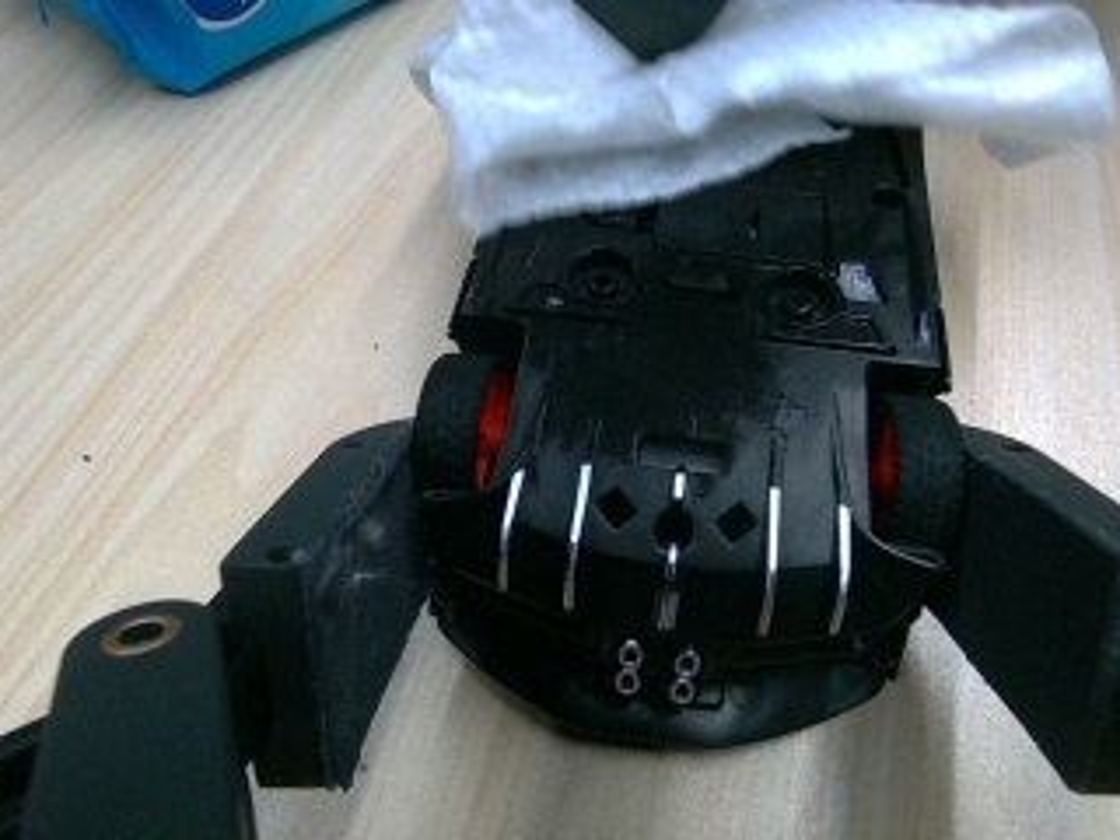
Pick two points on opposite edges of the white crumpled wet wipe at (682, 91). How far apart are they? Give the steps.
Actual size: about 8.5 cm
Edge pixels: (450, 122), (1098, 36)
Apparent size = sqrt((1098 - 450)^2 + (122 - 36)^2) = 654 px
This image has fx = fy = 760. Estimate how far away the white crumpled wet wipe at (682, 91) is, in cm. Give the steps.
Depth = focal length * actual size / apparent size = 760 * 8.5 / 654 = 9.9 cm
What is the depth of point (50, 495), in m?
0.133
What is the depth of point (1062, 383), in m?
0.133
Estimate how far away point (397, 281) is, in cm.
15.6
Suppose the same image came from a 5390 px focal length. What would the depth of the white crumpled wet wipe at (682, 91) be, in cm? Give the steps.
Depth = focal length * actual size / apparent size = 5390 * 8.5 / 654 = 70.1 cm
